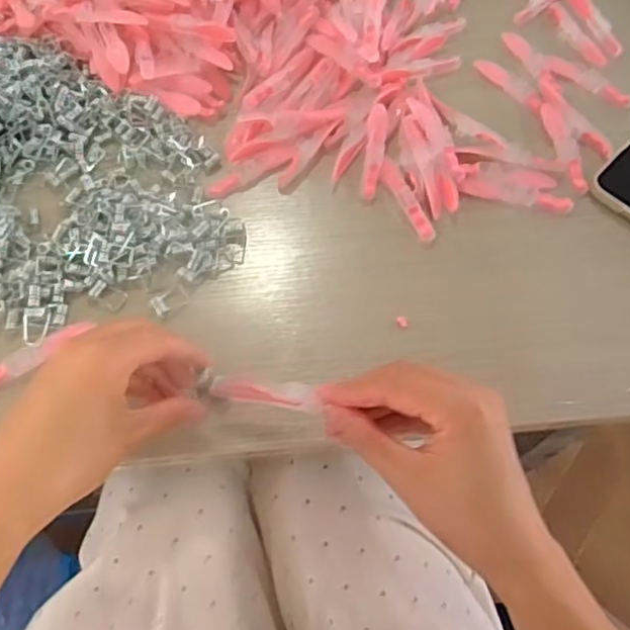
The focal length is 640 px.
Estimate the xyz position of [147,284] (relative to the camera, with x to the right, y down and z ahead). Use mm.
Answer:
(-109, -20, 408)

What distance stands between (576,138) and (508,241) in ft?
0.34

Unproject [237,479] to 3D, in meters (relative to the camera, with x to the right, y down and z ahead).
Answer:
(-0.052, 0.106, 0.433)

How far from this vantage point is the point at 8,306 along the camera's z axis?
1.281 feet

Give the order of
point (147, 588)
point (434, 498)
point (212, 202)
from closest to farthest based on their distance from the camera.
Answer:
point (434, 498) → point (147, 588) → point (212, 202)

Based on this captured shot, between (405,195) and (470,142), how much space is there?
73 mm

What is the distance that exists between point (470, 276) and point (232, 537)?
220 mm

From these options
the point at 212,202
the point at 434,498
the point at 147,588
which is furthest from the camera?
the point at 212,202

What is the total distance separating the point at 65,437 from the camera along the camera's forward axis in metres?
0.30

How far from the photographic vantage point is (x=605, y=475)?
1.08 meters

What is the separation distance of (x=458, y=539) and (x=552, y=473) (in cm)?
83.1

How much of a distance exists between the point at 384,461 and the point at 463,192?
210 millimetres

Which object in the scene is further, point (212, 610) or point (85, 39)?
point (85, 39)

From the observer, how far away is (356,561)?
1.317 ft

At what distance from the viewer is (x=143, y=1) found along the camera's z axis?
1.567ft

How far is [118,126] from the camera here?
456 mm

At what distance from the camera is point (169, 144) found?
44.3 cm

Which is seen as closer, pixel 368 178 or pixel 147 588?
pixel 147 588

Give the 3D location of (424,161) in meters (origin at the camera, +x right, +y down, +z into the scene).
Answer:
(0.075, -0.107, 0.439)

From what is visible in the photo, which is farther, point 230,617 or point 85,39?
point 85,39

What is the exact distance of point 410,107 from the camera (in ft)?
1.52

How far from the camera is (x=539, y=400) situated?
39.0 centimetres

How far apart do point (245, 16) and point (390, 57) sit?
0.413ft
